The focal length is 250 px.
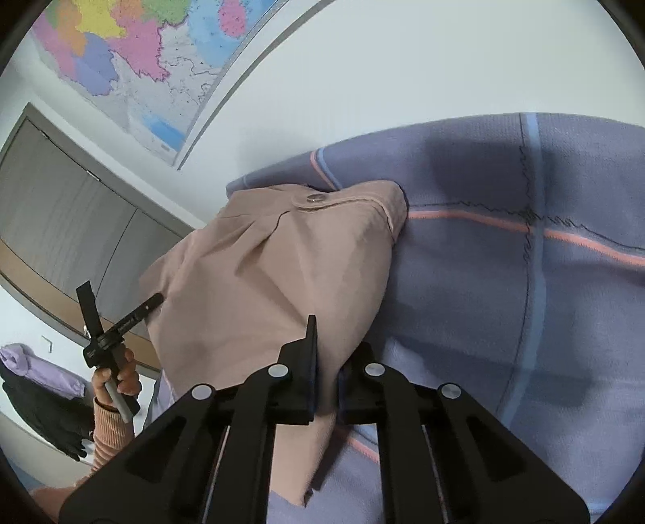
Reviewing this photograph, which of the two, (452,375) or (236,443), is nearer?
(236,443)

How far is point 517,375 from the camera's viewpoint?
0.277ft

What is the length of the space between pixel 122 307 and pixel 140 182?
0.67 metres

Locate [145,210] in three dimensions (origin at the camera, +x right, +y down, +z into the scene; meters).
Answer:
(-0.946, -0.283, 1.043)

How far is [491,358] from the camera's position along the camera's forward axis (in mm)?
99

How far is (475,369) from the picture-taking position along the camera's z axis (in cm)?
10.2

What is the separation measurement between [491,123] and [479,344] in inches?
5.22

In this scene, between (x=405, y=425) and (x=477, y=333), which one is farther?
(x=477, y=333)

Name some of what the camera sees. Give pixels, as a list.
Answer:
- grey sliding door [60,210]
- blue-purple plaid blanket [524,302]
- large coloured map [153,60]
- tan garment [281,274]

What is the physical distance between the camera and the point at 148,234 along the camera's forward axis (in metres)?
1.06

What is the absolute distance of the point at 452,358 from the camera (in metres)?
0.12

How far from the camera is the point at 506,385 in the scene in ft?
0.28

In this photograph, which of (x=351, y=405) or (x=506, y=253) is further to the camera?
(x=506, y=253)

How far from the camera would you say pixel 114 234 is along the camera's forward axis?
93.3 centimetres

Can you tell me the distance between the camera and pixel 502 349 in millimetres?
97

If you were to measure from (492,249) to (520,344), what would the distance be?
62 millimetres

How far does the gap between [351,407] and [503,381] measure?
8.7cm

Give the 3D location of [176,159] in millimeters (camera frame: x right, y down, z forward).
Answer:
(-359, -255, 488)
